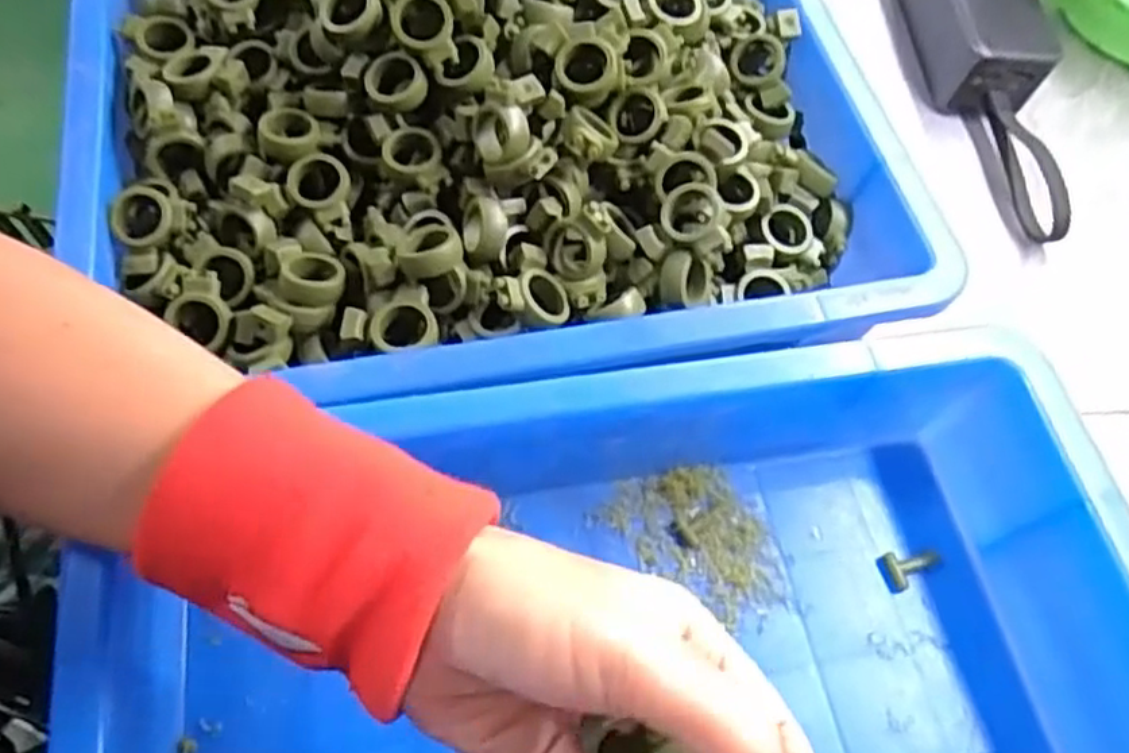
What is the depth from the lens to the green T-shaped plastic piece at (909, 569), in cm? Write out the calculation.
Opposite edges: (875, 562), (940, 562)
Physical span across the view ≈ 2.8 cm
Span in pixels = 940 − 875 = 65 px
Focal length ≈ 860 px
Depth = focal length × physical span / span in pixels = 860 × 2.8 / 65 = 37.0 cm
